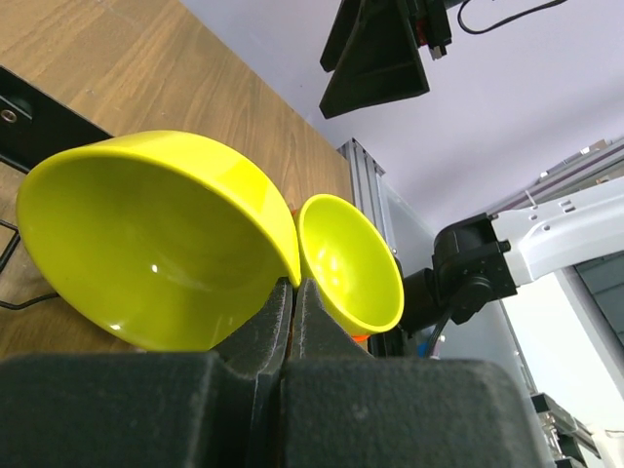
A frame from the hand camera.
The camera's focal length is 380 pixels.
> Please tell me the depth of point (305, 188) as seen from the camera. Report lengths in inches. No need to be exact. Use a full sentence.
The distance between the lens and point (305, 188) is 18 in.
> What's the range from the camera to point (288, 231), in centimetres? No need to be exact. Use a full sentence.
Measured from the camera, point (288, 231) is 14 cm away.
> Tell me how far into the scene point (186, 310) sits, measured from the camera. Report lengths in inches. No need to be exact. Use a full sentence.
The distance from the camera to point (186, 310) is 8 in.
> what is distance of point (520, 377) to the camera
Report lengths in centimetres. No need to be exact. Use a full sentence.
The range from the camera to point (520, 377) is 74 cm.
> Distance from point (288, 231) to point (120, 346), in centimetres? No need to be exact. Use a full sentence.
The 3D distance between point (120, 346) and point (288, 231) comes to 13 cm.
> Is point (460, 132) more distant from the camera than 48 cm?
Yes.
